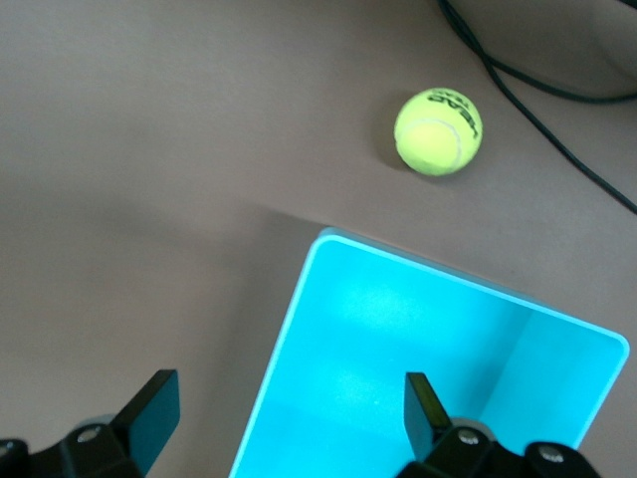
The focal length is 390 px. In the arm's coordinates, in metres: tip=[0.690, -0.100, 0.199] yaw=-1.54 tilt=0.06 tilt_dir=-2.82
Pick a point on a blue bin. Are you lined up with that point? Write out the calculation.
Blue bin: pixel (376, 313)
Where the gripper would land: (301, 299)
Gap right in the picture ≈ 0.070 m
Gap up in the picture ≈ -0.046 m
Picture right, in the arm's axes = (cos(yaw), sin(yaw)) = (cos(-1.54), sin(-1.54)) = (0.031, -1.000)
Picture up, in the arm's axes = (-sin(yaw), cos(yaw)) = (1.000, 0.031)
Move = gap right * picture right + gap up * picture up = 0.070 * (0.031, -1.000) + (-0.046) * (1.000, 0.031) = (-0.044, -0.071) m
Target = tip + move = (0.690, -0.100) + (-0.044, -0.071) = (0.646, -0.171) m
Distance to move = sqrt((-0.044)^2 + (-0.071)^2) = 0.084 m
Lined up (within 0.02 m)? 0.084 >= 0.02, so no
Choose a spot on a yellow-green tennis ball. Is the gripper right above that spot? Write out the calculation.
Yellow-green tennis ball: pixel (439, 123)
Where the gripper would land: (301, 299)
Gap right in the picture ≈ 0.104 m
Gap up in the picture ≈ 0.122 m
Picture right, in the arm's axes = (cos(yaw), sin(yaw)) = (cos(-1.54), sin(-1.54)) = (0.031, -1.000)
Picture up, in the arm's axes = (-sin(yaw), cos(yaw)) = (1.000, 0.031)
Move = gap right * picture right + gap up * picture up = 0.104 * (0.031, -1.000) + 0.122 * (1.000, 0.031) = (0.125, -0.100) m
Target = tip + move = (0.690, -0.100) + (0.125, -0.100) = (0.815, -0.200) m
Distance to move = sqrt(0.125^2 + (-0.100)^2) = 0.160 m
Lined up (within 0.02 m)? 0.160 >= 0.02, so no
